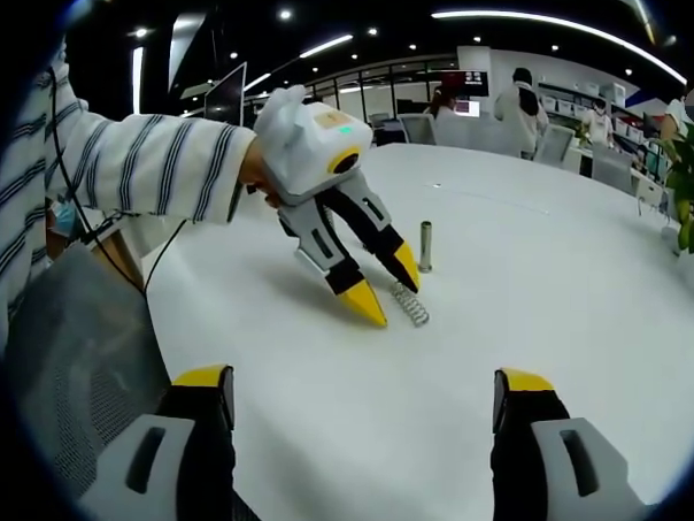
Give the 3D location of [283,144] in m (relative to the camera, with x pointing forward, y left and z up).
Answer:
(0.146, 0.043, 0.078)

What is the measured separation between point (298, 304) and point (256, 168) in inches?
5.65

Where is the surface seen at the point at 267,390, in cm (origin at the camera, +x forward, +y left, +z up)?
(17.0, 6.6, -10.5)

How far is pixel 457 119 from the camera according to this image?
102.9 centimetres

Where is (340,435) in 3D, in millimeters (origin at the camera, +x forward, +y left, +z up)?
(134, 6, -118)

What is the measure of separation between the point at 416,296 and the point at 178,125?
30.4 centimetres

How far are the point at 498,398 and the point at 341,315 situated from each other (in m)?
0.176

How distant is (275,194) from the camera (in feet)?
0.650

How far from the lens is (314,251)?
19.2cm

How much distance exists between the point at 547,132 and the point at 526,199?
1443 mm

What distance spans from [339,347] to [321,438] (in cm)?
8.2

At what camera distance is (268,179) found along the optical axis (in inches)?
7.46

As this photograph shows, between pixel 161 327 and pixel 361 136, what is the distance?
324 mm

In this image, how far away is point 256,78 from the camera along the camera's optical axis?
13.885 ft

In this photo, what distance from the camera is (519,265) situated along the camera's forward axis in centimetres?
24.6

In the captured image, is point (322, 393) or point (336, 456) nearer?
point (336, 456)

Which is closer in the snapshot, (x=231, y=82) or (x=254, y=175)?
(x=254, y=175)

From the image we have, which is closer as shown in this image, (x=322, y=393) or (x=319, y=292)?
(x=322, y=393)

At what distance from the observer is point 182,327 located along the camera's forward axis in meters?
0.243

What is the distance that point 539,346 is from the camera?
0.153m

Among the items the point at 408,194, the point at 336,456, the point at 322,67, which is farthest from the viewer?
the point at 322,67

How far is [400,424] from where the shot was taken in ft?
0.440

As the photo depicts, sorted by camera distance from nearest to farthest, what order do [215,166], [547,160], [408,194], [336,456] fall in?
[336,456], [215,166], [408,194], [547,160]
